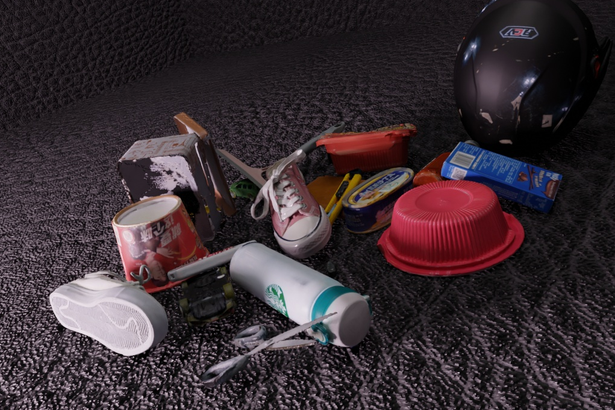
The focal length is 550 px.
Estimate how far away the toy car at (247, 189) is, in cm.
108.1
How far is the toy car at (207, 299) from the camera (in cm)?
73.6
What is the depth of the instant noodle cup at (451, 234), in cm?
75.1
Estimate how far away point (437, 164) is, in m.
0.886
